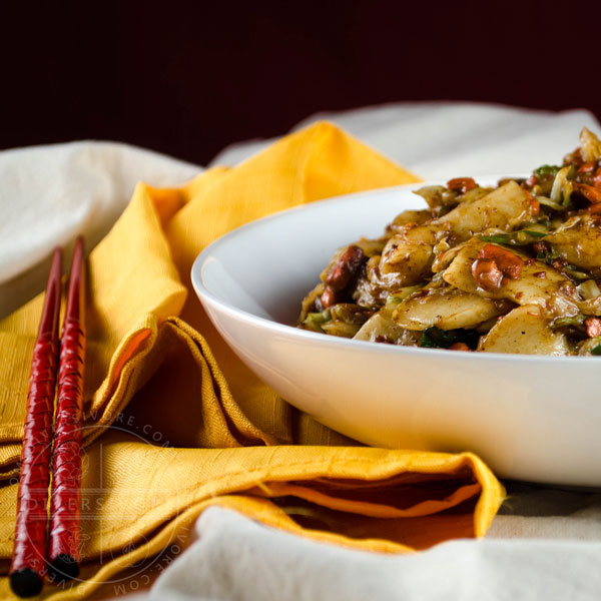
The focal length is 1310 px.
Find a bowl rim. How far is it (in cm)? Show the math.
Pixel: (338, 340)
Endpoints: (199, 252), (596, 361)
Size in pixels = sqrt((596 - 199)^2 + (361 - 252)^2) = 412 px
Physical size: about 11.7 cm
Distance = focal length * physical size / size in pixels = 1310 * 11.7 / 412 = 37.2 cm
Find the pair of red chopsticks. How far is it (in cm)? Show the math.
Pixel: (52, 443)
Endpoints: (37, 593), (79, 238)
Size in pixels = sqrt((79 - 37)^2 + (593 - 238)^2) = 357 px
Physical size: about 10.2 cm
Distance = focal length * physical size / size in pixels = 1310 * 10.2 / 357 = 37.4 cm
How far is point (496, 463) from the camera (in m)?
0.355
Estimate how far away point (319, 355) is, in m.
0.354
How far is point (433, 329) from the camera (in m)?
0.377
